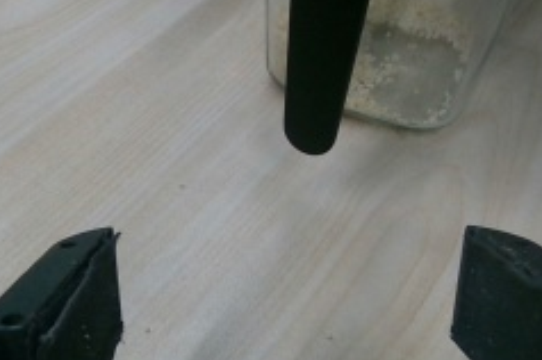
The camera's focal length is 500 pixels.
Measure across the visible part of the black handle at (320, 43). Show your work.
Physical size ≈ 1.6 cm
Edge pixels: (290, 36), (356, 53)
Apparent size = sqrt((356 - 290)^2 + (53 - 36)^2) = 68 px
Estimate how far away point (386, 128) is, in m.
0.173
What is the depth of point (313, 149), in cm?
14.1
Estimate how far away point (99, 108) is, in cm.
18.4
